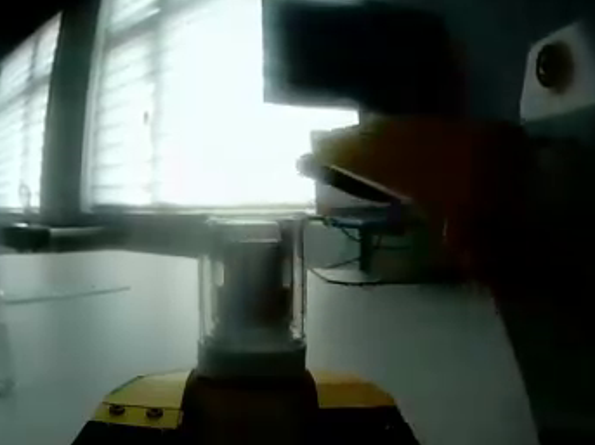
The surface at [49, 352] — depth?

0.254 metres

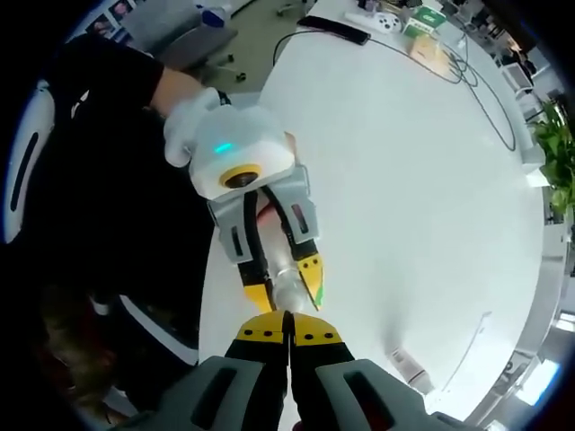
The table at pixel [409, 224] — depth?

0.240 metres

